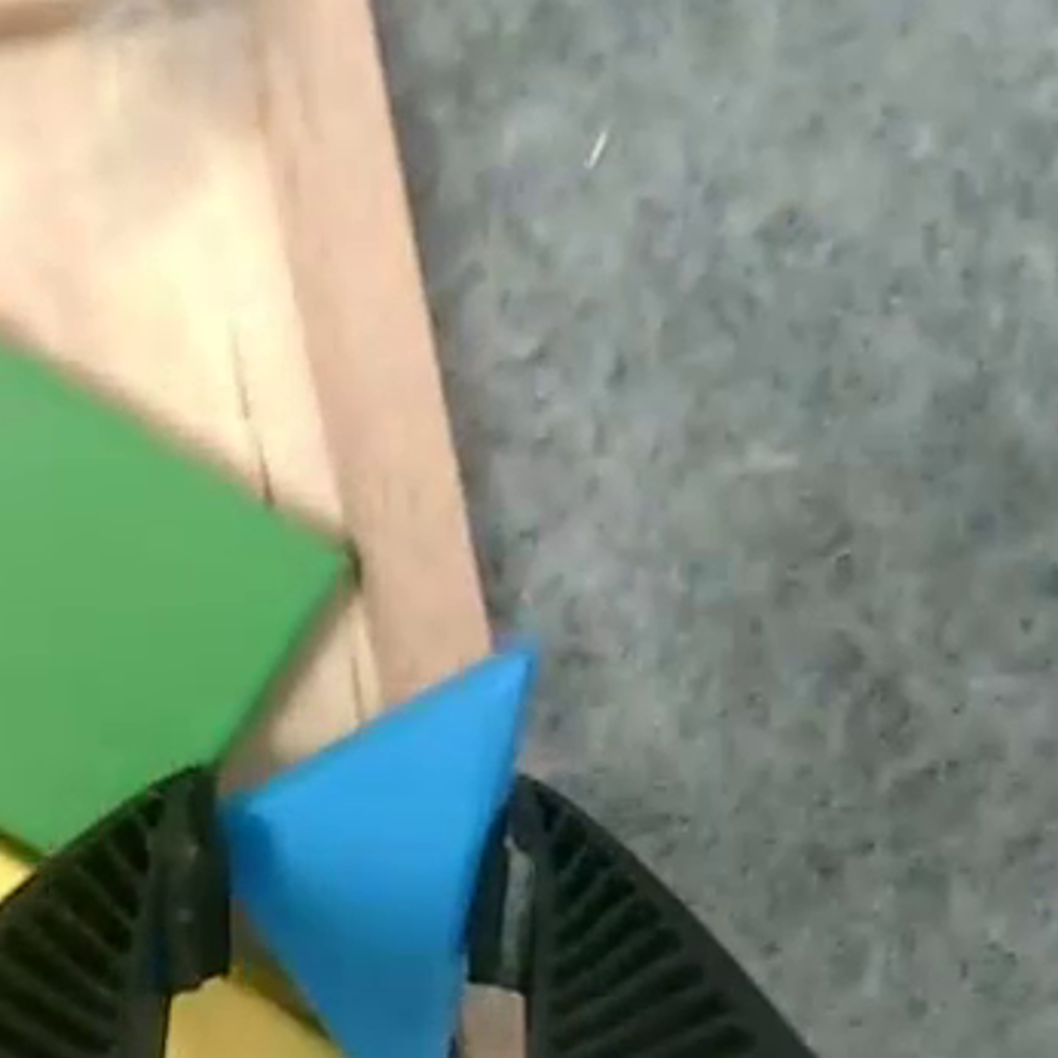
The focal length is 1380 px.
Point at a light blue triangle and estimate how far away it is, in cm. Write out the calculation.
Location: (380, 869)
Edge pixels: (223, 832), (476, 891)
Span in pixels = √((476 − 223)² + (891 − 832)²) = 260 px
Physical span ≈ 2.3 cm
Distance = focal length × physical span / span in pixels = 1380 × 2.3 / 260 = 12.2 cm
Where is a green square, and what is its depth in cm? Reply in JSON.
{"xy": [59, 594], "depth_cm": 14.0}
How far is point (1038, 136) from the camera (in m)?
0.164
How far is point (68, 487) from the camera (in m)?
0.139
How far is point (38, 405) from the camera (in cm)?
13.7
